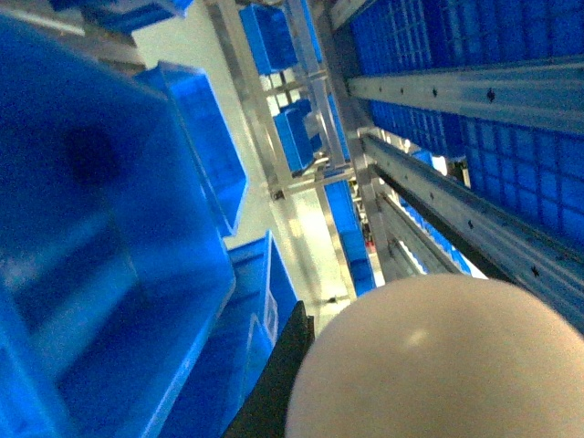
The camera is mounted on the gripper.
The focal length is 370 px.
the rounded beige tray located at (437, 361) z-depth (cm)	7.4
camera-to-spot at (468, 345) distance (cm)	7.5
depth at the spot at (186, 274) (cm)	61.8
the spot at (404, 341) distance from viewpoint (cm)	8.0
the spot at (400, 342) z-depth (cm)	8.0
the spot at (234, 193) rearward offset from the spot at (156, 286) (cm)	33.2
